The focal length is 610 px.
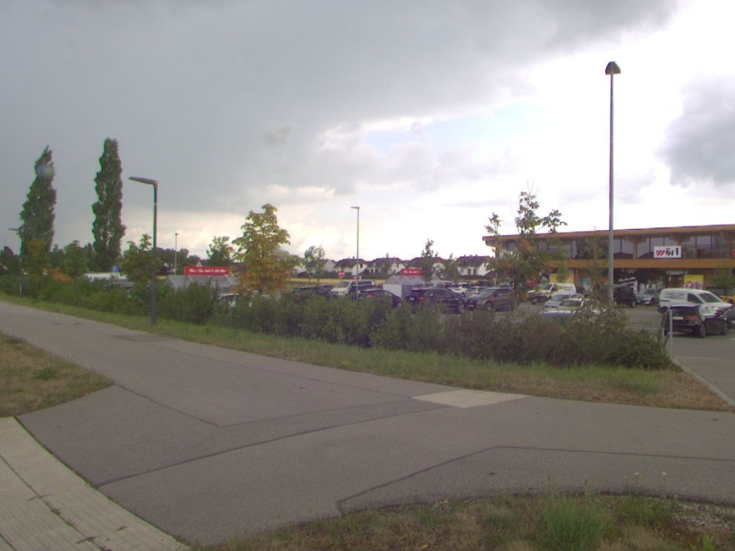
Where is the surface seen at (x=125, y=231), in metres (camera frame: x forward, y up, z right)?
(77.05, 5.25, -29.22)

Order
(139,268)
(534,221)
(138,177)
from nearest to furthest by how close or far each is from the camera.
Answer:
(534,221), (138,177), (139,268)

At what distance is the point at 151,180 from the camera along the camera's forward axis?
17.6 m

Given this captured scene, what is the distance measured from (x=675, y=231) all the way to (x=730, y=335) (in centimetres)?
4592

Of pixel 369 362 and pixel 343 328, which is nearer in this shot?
pixel 369 362

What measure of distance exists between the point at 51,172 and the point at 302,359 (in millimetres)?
71670

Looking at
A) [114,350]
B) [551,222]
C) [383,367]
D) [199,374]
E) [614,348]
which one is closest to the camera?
[199,374]

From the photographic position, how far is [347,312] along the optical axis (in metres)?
15.4

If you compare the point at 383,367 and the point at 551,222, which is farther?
the point at 551,222

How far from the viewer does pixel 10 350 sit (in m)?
11.5

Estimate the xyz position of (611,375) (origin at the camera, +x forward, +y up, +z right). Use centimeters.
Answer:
(857, -140, 353)

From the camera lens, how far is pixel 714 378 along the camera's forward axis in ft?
30.1

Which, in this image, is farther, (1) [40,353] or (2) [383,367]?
(1) [40,353]

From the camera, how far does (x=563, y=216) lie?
48.3 ft

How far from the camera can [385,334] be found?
15.4 m

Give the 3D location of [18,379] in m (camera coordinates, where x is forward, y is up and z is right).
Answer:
(8.28, -1.27, -4.44)

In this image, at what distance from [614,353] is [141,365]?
299 inches

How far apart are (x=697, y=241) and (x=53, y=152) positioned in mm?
75612

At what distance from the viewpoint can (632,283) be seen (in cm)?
6809

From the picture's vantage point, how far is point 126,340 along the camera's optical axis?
14.0 m

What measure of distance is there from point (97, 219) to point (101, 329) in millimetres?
64456

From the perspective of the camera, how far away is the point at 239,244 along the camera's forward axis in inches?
962

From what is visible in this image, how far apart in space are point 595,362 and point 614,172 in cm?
756
